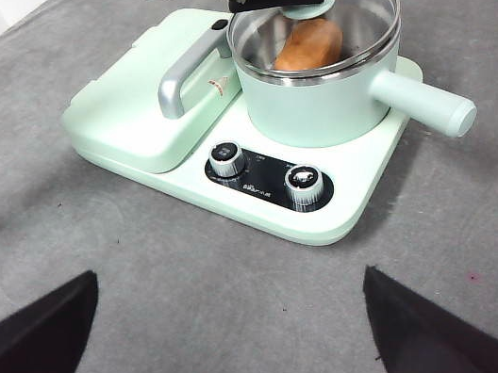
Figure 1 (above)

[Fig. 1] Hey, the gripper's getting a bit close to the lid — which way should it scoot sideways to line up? Right
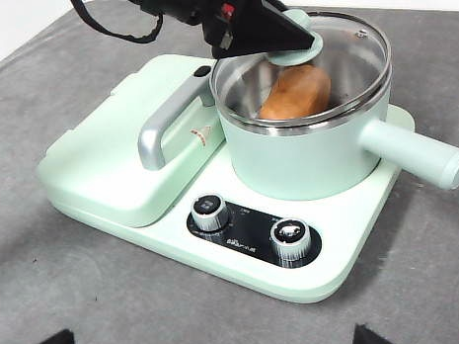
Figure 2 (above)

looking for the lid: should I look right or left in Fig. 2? Right
